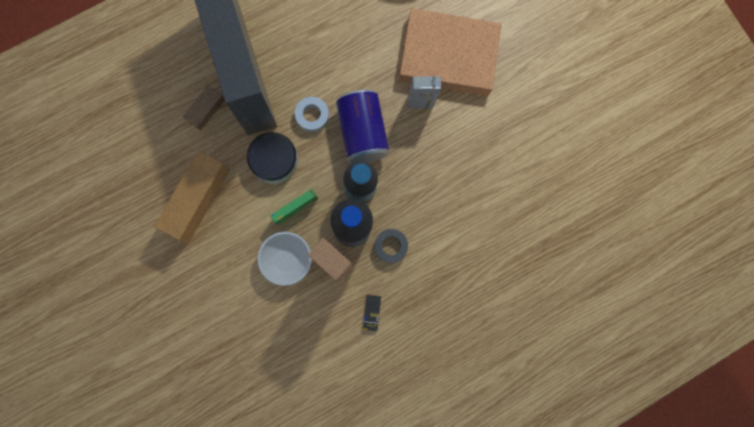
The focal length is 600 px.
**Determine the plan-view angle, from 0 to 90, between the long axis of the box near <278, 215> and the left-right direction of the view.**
Around 34°.

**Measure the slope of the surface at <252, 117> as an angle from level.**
Around 90°.

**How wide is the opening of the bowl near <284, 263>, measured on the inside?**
Around 82 millimetres.

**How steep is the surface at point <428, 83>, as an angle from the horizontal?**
Around 0°.

